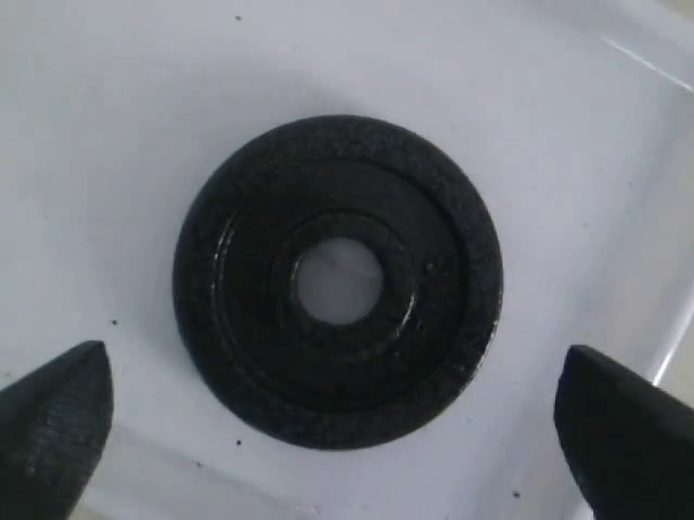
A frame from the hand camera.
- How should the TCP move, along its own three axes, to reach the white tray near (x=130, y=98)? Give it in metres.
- 0.061 m left, 0.055 m up and 0.061 m forward
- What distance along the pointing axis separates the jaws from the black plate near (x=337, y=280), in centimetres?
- 4.5 cm
